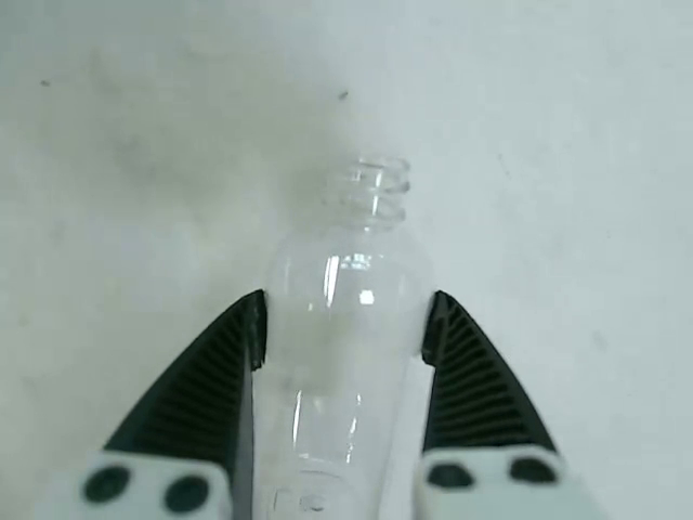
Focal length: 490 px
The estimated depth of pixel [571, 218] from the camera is 16 cm.
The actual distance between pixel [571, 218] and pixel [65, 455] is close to 21 cm.
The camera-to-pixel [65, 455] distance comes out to 19 cm.
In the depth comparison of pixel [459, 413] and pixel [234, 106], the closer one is pixel [459, 413].
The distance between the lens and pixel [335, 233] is 15 cm.
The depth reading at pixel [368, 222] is 15 cm.
